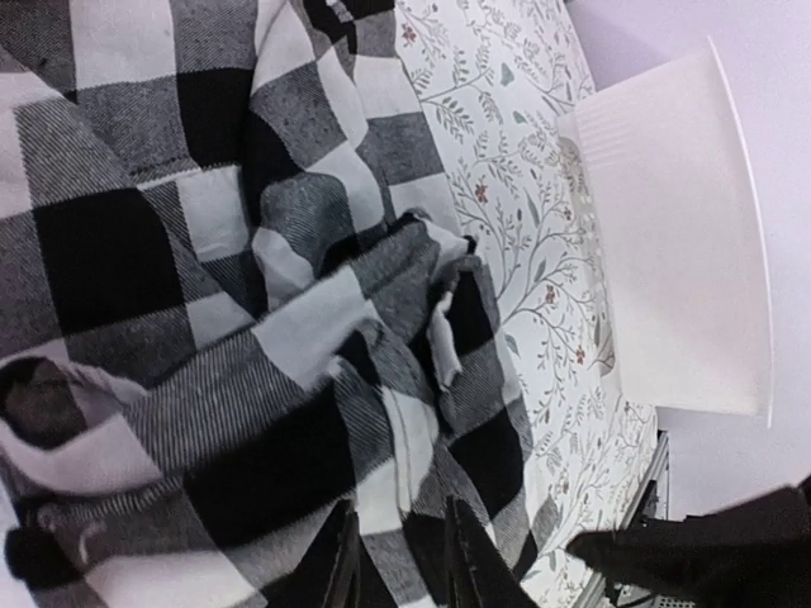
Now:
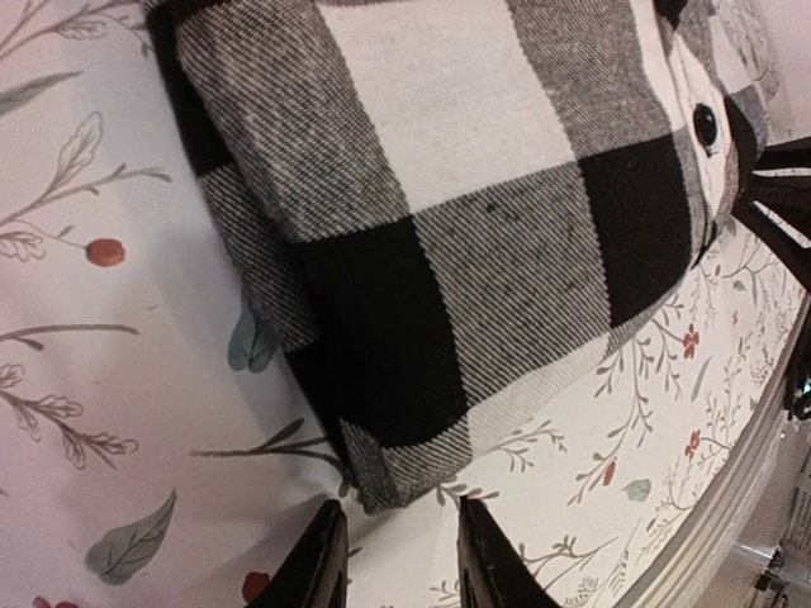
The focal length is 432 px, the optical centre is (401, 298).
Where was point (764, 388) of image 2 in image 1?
[572, 606]
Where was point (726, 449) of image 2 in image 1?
out of view
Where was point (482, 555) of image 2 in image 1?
on the gripper
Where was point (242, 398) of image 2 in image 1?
out of view
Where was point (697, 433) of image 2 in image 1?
out of view
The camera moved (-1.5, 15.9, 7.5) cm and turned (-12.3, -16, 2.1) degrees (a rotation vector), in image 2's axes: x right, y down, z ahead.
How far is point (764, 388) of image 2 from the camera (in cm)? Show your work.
In image 1: (572, 606)
Lens distortion: too large to triangulate
Depth by eye ≈ 25.9 cm
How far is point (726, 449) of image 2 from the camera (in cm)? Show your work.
In image 1: out of view, so can't triangulate
Depth by eye ≈ 22.1 cm
